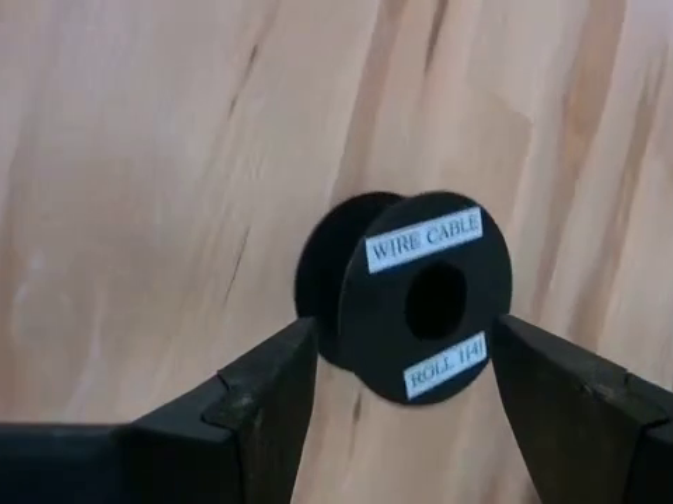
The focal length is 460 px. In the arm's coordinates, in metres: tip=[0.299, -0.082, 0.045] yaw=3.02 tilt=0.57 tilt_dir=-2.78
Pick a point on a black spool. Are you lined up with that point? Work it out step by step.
Black spool: at (424, 297)
Spot straight below the gripper: (355, 317)
Offset right in the picture ≈ 0.029 m
Offset up in the picture ≈ 0.002 m
Picture right, in the arm's axes = (cos(yaw), sin(yaw)) = (cos(3.02), sin(3.02)) = (-0.993, 0.121)
Picture up, in the arm's axes = (-sin(yaw), cos(yaw)) = (-0.121, -0.993)
Move = offset right * picture right + offset up * picture up = 0.029 * (-0.993, 0.121) + 0.002 * (-0.121, -0.993) = (-0.029, 0.002) m
Target = tip + move = (0.299, -0.082) + (-0.029, 0.002) = (0.270, -0.080) m
Length of the move = sqrt((-0.029)^2 + 0.002^2) = 0.029 m
Lined up (within 0.02 m)? 0.029 >= 0.02, so no
